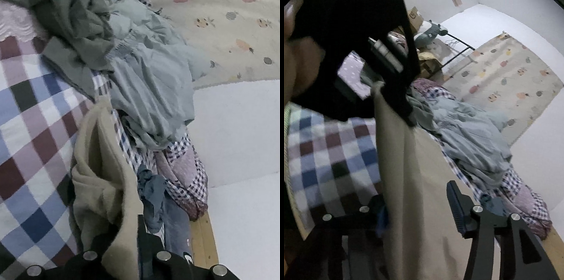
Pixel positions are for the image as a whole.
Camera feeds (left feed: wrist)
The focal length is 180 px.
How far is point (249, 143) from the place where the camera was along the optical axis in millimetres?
1610

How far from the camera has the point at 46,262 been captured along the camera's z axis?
125mm

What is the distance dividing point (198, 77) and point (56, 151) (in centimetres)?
78.9

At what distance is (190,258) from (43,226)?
1.144 m

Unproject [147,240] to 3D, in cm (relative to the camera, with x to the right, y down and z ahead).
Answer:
(0.5, 5.6, 9.1)

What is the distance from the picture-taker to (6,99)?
0.366 feet

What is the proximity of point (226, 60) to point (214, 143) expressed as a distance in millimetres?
783

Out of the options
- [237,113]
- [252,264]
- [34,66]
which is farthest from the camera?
[237,113]

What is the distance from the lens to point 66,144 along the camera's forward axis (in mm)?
176

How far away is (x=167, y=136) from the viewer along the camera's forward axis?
0.617 metres

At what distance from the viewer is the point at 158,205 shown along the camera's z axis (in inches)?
20.06

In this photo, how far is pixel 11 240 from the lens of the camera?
10.5 cm

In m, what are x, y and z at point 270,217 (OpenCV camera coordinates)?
(1.276, 0.652, 1.304)

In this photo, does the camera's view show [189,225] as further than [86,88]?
Yes

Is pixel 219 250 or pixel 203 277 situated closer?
pixel 203 277

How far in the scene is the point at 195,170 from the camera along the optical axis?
1261 millimetres

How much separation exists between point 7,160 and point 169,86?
0.565 m
